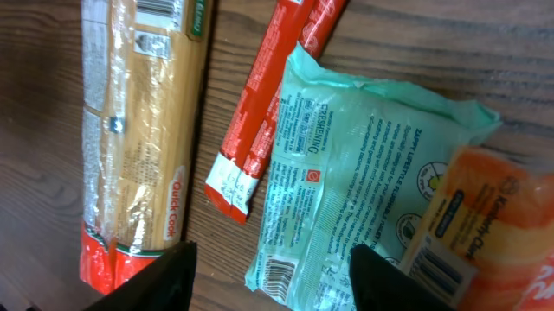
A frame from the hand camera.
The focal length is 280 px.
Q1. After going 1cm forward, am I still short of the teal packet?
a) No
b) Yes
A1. b

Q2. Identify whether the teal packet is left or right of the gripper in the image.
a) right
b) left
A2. a

